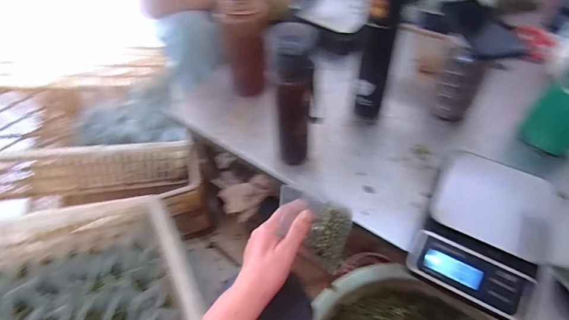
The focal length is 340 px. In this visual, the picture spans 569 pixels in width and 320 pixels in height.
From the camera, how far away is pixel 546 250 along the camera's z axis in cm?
45.8

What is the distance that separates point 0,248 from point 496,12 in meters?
1.129

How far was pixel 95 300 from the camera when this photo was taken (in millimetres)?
582

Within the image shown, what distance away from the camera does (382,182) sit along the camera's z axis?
1.859 ft

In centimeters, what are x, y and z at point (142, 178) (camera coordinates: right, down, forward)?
(-38.1, 5.0, 90.5)

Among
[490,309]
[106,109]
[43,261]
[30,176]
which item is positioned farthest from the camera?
[106,109]

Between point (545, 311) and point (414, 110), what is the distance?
0.380m

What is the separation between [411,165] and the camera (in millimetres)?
588

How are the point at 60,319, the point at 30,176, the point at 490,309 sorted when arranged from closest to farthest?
the point at 490,309 < the point at 60,319 < the point at 30,176

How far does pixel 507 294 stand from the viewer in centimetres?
43.0

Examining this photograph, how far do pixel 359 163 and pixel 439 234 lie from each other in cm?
19.1

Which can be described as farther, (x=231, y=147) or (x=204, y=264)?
(x=204, y=264)

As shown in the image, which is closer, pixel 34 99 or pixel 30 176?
pixel 30 176

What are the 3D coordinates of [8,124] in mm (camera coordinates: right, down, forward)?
(-789, -101, 965)

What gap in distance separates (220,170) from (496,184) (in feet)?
2.034

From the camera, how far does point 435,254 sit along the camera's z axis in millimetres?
466

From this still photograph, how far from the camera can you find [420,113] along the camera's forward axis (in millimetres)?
663

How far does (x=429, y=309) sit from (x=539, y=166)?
1.044 feet

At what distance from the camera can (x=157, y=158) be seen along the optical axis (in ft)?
2.863

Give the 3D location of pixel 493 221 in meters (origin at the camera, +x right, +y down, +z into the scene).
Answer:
(0.300, 0.088, 0.486)

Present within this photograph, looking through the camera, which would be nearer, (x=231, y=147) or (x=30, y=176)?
(x=231, y=147)

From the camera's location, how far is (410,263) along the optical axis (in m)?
0.465

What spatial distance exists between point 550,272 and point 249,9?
23.99 inches
